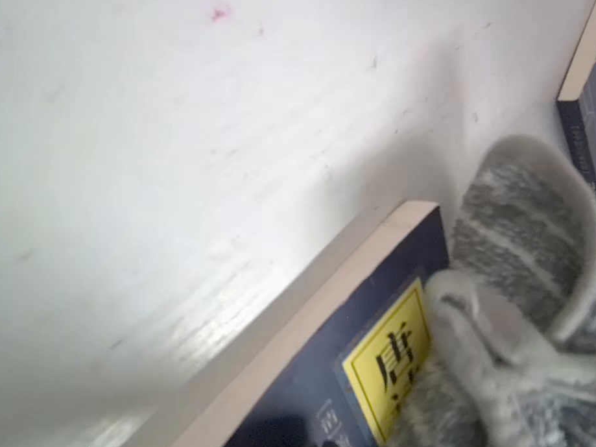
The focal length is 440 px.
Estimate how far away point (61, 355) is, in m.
0.074
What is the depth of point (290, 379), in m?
0.088
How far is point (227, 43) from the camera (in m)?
0.081
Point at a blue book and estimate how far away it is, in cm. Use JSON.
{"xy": [334, 396], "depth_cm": 9.8}
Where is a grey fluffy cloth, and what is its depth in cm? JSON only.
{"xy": [542, 439], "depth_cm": 10.6}
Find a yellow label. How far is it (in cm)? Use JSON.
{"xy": [382, 363], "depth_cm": 10.9}
